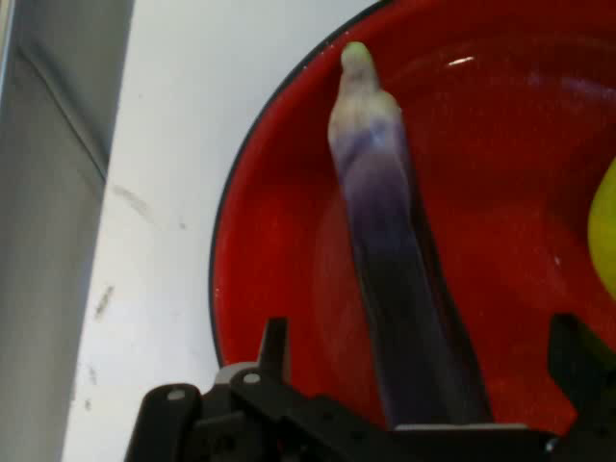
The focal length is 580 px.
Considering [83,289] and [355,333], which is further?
[83,289]

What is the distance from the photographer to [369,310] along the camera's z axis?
24.2 cm

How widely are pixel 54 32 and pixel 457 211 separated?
1.211ft

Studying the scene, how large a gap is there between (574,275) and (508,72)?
8.9 centimetres

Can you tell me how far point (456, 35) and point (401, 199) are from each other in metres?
0.073

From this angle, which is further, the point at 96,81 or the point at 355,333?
the point at 96,81

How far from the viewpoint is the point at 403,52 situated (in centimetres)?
24.4

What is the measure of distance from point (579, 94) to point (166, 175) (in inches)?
7.54

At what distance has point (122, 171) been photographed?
0.980 ft

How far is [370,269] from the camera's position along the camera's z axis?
0.780ft

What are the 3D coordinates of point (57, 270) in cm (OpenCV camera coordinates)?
(-23.7, 3.8, 55.3)

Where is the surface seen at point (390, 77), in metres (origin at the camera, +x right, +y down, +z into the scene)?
(0.035, -0.066, 0.252)

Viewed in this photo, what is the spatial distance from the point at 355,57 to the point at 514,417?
0.166 m

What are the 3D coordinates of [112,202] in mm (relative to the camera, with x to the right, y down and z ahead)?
(-101, -14, 300)

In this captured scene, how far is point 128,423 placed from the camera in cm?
30.2

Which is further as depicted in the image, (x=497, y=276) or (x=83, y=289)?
(x=83, y=289)

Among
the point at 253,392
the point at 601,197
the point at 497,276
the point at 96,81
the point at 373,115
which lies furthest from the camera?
the point at 96,81

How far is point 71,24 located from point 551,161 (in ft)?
1.315

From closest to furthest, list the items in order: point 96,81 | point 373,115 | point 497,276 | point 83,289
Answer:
1. point 373,115
2. point 497,276
3. point 96,81
4. point 83,289

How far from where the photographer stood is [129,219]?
298 mm

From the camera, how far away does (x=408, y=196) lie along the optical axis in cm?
23.3

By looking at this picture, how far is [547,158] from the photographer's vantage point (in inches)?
9.62

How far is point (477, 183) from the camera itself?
9.93 inches
